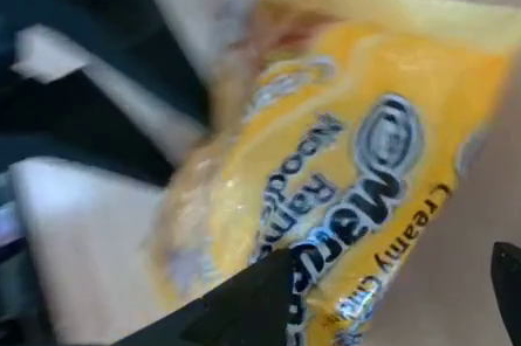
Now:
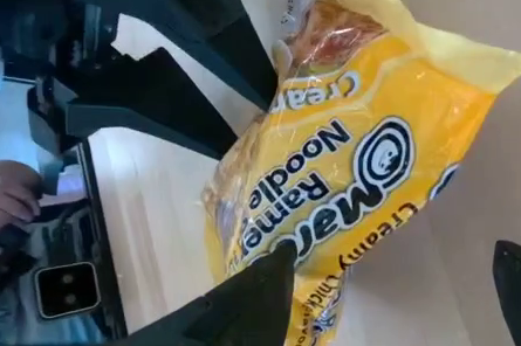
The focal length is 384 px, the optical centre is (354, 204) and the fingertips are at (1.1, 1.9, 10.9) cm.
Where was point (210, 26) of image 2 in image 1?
[127, 33]
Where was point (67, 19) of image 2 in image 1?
out of view
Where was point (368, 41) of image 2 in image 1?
[330, 27]
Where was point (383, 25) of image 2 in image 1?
[339, 14]
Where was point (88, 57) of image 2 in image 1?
out of view
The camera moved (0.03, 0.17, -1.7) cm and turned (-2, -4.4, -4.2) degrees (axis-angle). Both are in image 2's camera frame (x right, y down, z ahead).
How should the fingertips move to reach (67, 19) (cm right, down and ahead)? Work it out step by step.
Same point in image 1: out of view, so can't triangulate
Estimated depth: about 15.8 cm
Right of the camera: about -12.0 cm
Down from the camera: about -7.7 cm
From the fingertips = (right, down, depth) - fingertips = (-12.0, -7.7, 15.8) - (1.1, 1.9, 10.9) = (-13.1, -9.6, 4.9) cm
Would the fingertips close on that exact spot? no
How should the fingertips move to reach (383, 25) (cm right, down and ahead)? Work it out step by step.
Same point in image 1: (339, 14)
Lens distortion: small
With the camera's turn undone = (339, 14) rotated by (2, 4.4, 4.2) degrees = (383, -3)
Shift in y = -3 - 25 = -28 px
Pixels from centre = -3 - 204 = -207 px
Depth = (focal length * move down - pixels from centre * move ahead) / shift = (384 * 0.17 - (-207) * (-1.7)) / (-28) = (65.28 - 351.9) / (-28) = -286.62 / (-28) = 10.2 cm
Right of the camera = (x - centre x) * depth / focal length = (383 - 354) * 10.2 / 384 = 0.8 cm
Down from the camera = (y - centre y) * depth / focal length = (25 - 204) * 10.2 / 384 = -4.8 cm
From the fingertips = (right, down, depth) - fingertips = (0.8, -4.8, 10.2) - (1.1, 1.9, 10.9) = (-0.3, -6.7, -0.7) cm
Would the fingertips close on that exact spot? no
